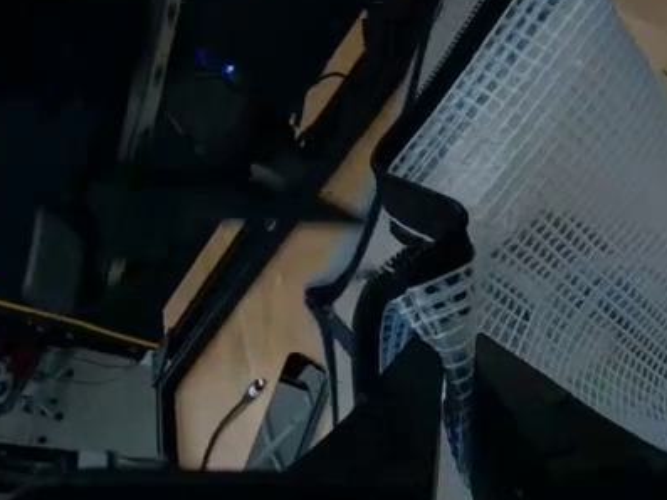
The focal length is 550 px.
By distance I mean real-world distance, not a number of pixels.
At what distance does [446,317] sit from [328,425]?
399 mm

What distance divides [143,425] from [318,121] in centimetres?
318.0

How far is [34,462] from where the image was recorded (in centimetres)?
340.6

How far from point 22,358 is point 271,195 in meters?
5.037

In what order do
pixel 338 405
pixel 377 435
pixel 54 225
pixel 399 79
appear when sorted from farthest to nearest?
1. pixel 399 79
2. pixel 338 405
3. pixel 54 225
4. pixel 377 435

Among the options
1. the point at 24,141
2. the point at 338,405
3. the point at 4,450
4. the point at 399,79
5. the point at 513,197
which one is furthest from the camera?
the point at 4,450

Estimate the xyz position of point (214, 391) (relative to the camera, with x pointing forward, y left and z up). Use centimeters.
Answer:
(65.7, 13.9, -16.8)

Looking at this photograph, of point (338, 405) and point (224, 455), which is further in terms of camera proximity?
point (224, 455)

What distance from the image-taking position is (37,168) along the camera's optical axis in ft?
4.028

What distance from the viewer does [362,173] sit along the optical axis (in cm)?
56.2

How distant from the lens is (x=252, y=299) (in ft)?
2.170

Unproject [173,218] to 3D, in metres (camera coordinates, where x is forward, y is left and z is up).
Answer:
(0.181, 0.051, 0.010)

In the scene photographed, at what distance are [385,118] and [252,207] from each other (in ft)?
1.332

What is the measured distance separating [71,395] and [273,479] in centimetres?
537.9

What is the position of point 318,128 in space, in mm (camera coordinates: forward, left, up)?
(631, 16, 140)

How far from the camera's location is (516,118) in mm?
128

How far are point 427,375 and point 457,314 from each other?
1.4cm

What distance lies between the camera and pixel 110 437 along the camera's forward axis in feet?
12.282

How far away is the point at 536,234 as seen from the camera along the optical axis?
12.9 cm

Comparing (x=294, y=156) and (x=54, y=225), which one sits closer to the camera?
(x=54, y=225)

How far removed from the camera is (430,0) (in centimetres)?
53.9

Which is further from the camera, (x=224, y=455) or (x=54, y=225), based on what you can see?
(x=224, y=455)

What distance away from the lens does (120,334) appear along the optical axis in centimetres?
161.9
